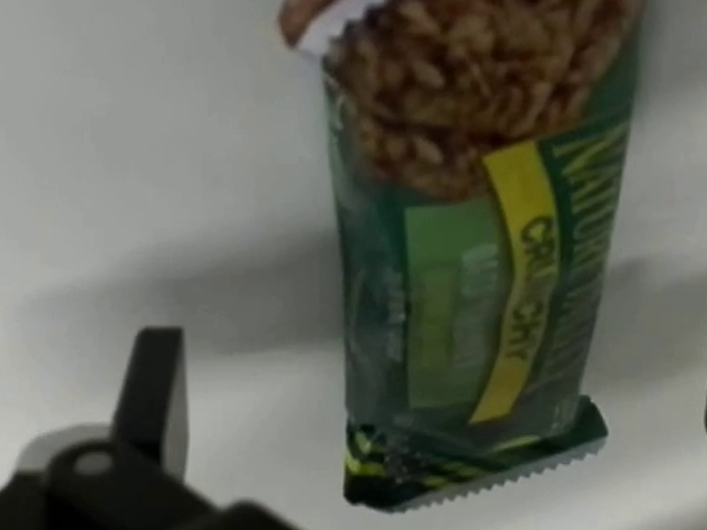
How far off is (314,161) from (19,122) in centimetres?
4.6

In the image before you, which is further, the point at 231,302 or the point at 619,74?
the point at 231,302

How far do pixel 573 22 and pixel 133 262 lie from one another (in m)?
0.078

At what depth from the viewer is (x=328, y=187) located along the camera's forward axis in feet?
0.524

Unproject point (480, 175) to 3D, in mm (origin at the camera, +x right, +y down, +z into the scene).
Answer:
(17, -12, 134)

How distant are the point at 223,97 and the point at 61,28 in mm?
25

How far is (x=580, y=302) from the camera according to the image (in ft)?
0.532

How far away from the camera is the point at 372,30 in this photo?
0.382 feet

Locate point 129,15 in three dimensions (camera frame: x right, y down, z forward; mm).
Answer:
(-30, -33, 128)

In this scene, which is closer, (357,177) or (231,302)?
(357,177)

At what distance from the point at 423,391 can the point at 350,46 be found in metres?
0.072

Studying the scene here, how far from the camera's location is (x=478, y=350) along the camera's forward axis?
0.531 feet

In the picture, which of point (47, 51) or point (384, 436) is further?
point (384, 436)

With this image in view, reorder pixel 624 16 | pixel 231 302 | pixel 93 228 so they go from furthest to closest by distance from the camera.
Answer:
pixel 231 302 > pixel 93 228 > pixel 624 16

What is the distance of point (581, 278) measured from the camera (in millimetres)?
157

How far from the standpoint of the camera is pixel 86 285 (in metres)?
0.159

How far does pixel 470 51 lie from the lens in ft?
0.398

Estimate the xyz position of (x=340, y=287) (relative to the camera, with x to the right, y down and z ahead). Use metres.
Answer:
(-0.003, 0.004, 0.177)

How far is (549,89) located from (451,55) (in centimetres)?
1.5

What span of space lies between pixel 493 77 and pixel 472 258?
0.030 meters

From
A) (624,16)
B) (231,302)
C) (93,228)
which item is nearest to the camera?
(624,16)

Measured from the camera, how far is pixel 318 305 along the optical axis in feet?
0.587

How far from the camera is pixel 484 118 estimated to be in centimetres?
12.8
